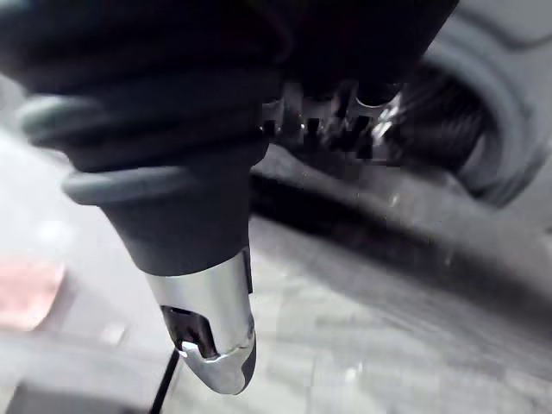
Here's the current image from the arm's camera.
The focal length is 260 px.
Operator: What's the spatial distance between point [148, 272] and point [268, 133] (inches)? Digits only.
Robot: 2.5
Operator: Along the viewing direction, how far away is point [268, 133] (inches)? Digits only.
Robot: 3.9
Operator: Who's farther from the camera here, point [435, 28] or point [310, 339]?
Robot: point [310, 339]
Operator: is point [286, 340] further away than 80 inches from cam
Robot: Nope.
